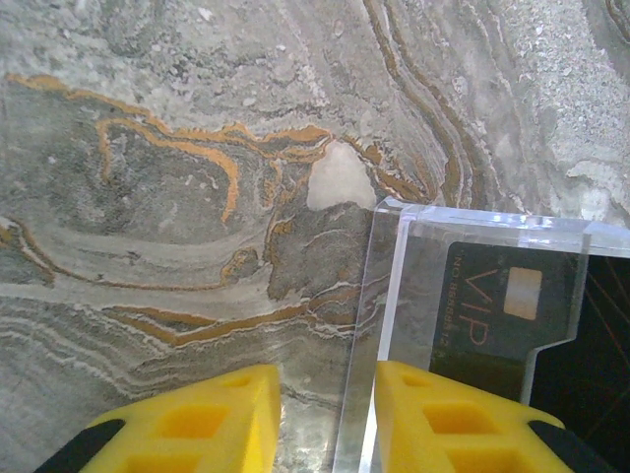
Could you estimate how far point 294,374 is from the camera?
0.096 meters

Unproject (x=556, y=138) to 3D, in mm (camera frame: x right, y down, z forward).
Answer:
(92, -38, 149)

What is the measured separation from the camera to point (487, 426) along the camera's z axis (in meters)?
0.065

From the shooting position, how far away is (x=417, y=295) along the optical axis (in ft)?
0.342

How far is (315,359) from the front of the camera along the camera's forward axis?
9.9 cm

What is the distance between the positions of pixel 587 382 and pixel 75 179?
11.0 centimetres

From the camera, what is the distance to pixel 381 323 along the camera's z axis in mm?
109

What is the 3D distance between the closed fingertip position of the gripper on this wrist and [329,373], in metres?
0.009

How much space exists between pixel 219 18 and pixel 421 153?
6.4 centimetres

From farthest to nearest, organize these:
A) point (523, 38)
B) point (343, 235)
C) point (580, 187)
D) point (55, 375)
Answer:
1. point (580, 187)
2. point (523, 38)
3. point (343, 235)
4. point (55, 375)

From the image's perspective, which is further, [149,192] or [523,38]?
[523,38]

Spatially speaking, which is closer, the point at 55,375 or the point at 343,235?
the point at 55,375

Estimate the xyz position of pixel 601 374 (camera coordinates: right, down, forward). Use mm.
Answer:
(59, 29, 80)

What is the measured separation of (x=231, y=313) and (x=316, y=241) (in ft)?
0.088

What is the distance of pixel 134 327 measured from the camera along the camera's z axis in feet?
0.251

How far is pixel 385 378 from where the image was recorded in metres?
0.079

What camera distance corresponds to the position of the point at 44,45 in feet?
0.217

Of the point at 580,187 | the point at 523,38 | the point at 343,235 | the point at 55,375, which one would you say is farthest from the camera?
the point at 580,187

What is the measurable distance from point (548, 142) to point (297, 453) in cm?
13.9

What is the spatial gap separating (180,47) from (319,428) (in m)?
0.095

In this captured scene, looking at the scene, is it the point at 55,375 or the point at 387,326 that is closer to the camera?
the point at 55,375

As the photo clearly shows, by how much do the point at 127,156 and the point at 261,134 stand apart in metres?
0.028

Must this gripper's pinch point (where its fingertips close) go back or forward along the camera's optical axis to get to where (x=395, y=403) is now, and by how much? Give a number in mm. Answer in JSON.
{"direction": "back", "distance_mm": 24}

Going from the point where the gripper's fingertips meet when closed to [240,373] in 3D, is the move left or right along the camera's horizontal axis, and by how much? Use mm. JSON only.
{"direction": "left", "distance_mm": 18}

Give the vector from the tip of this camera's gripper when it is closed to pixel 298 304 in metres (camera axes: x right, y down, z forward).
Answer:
(-0.007, -0.018, 0.003)

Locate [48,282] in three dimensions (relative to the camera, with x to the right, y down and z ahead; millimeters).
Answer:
(-49, 8, 69)

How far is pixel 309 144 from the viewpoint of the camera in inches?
3.70
